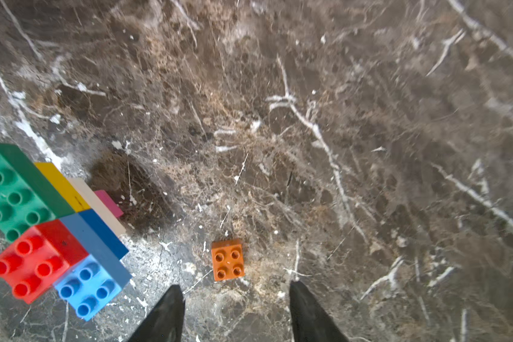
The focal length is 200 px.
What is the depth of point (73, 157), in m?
0.209
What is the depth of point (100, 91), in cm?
21.0
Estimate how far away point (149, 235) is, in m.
0.219
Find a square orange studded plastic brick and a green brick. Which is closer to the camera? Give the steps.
Square orange studded plastic brick: pixel (225, 250), depth ≈ 20.9 cm
Green brick: pixel (3, 183), depth ≈ 13.1 cm
Depths: 13.1 < 20.9
Closer: green brick
